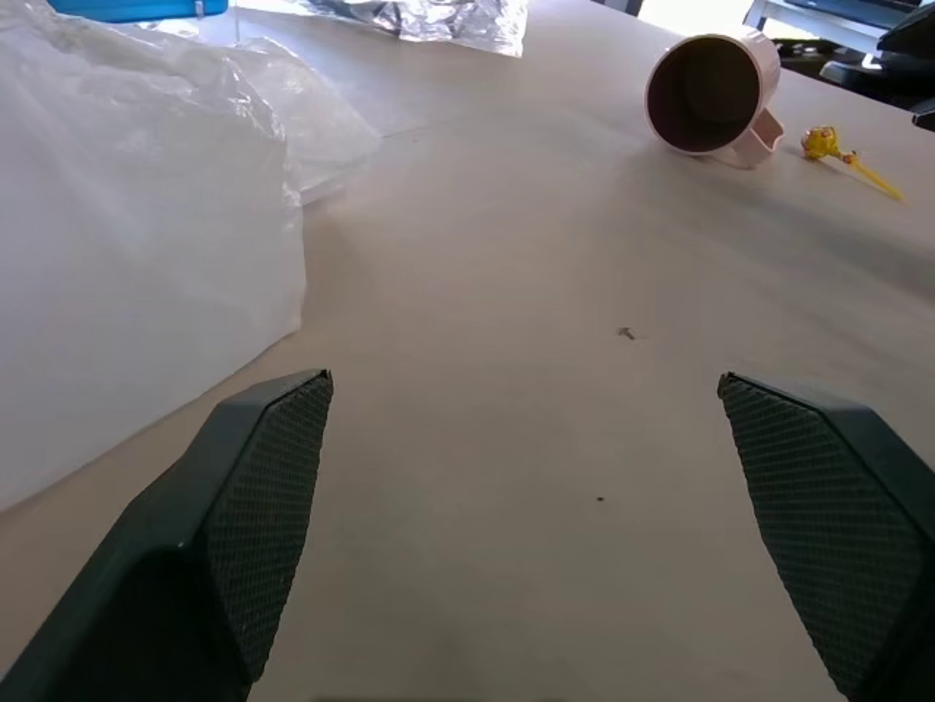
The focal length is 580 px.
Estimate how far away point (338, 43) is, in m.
0.47
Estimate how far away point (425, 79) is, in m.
0.43
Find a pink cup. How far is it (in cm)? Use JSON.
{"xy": [693, 116], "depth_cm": 42.3}
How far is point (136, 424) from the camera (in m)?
0.16
